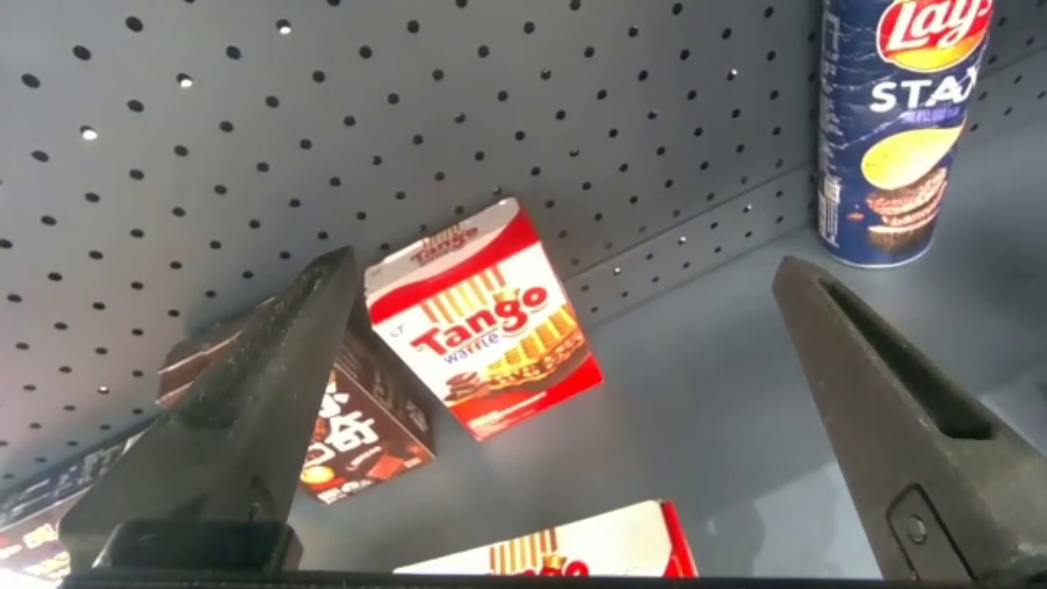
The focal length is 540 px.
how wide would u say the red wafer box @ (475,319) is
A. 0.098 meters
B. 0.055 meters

A

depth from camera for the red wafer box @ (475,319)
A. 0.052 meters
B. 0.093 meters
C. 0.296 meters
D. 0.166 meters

C

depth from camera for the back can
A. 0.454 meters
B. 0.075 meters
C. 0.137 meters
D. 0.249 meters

D

